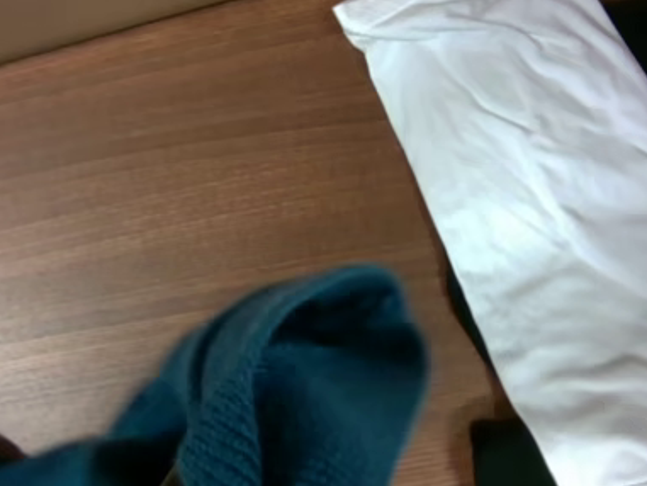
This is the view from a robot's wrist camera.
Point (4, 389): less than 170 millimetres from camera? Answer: No.
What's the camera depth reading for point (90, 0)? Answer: 384 millimetres.
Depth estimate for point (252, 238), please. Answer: Depth: 408 millimetres.
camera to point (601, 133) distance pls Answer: Estimated at 393 millimetres.
